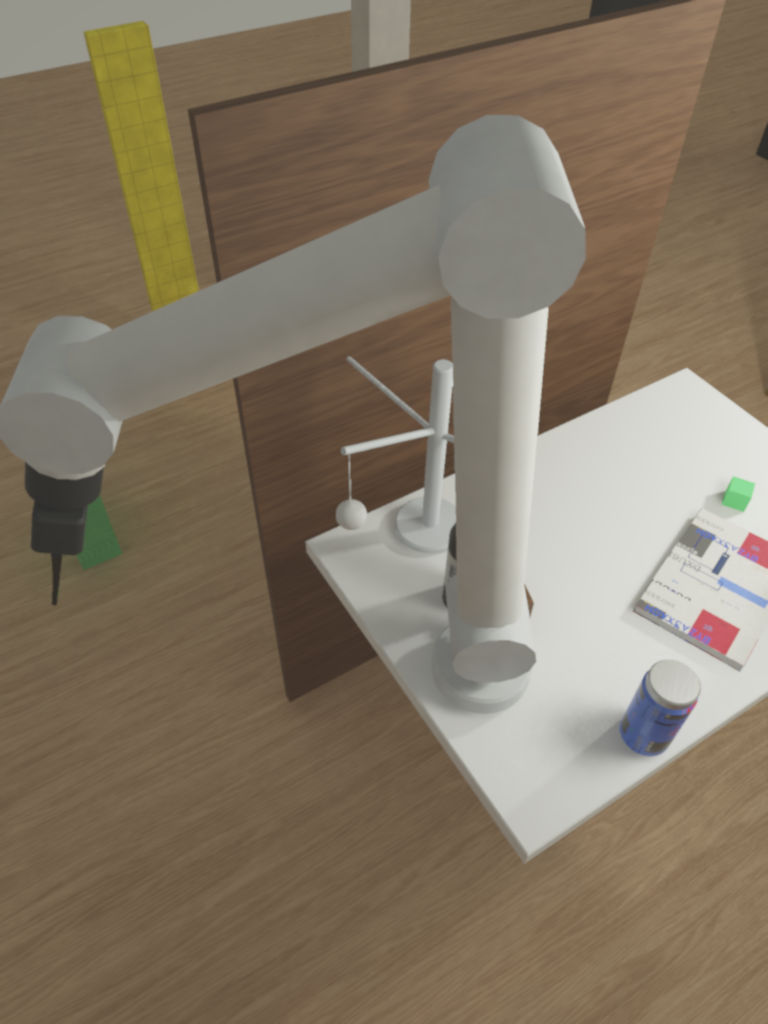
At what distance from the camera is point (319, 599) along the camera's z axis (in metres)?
1.630

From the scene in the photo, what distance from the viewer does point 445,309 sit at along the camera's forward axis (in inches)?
49.73

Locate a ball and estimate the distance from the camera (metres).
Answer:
(351,514), 1.010 metres

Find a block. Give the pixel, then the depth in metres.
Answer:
(738, 494), 1.224 metres

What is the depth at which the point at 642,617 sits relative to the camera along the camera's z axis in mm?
1114

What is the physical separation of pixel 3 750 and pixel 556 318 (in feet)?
4.886

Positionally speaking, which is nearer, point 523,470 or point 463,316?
point 463,316

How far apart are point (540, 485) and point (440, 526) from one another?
0.634ft

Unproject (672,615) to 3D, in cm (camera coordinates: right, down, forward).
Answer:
(39.6, 14.2, 109.7)

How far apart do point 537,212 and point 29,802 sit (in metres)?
1.670

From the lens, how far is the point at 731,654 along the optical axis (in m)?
1.057

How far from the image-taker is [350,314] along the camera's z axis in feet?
1.965

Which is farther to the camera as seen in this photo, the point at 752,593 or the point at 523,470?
the point at 752,593

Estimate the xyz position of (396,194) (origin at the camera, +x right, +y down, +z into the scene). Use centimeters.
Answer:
(1.7, -42.4, 106.6)

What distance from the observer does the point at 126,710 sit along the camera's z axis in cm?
183.9

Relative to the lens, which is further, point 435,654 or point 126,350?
point 435,654

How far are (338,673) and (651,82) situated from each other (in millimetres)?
1340

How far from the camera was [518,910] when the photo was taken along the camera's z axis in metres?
1.570

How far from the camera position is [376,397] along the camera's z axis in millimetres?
1314
